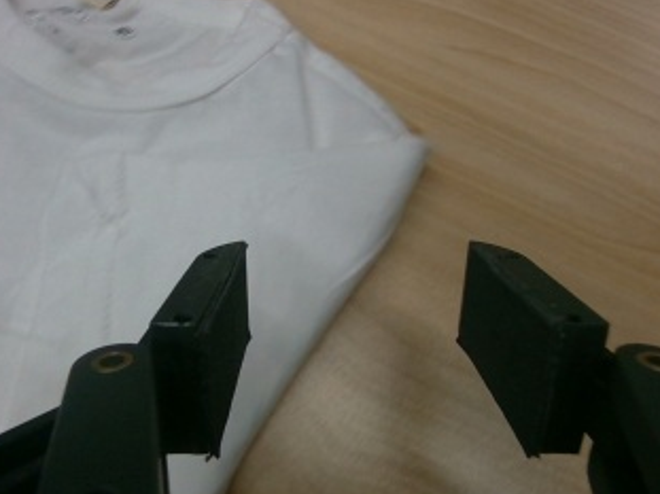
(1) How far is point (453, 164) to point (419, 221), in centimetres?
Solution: 2.7 centimetres.
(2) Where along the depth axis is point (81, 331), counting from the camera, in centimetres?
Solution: 12.6 centimetres.
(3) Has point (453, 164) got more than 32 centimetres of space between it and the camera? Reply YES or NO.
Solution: NO.
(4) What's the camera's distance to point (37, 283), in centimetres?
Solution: 13.1 centimetres.
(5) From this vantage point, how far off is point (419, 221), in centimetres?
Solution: 14.9 centimetres.
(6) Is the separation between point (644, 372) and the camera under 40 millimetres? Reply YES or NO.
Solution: NO.
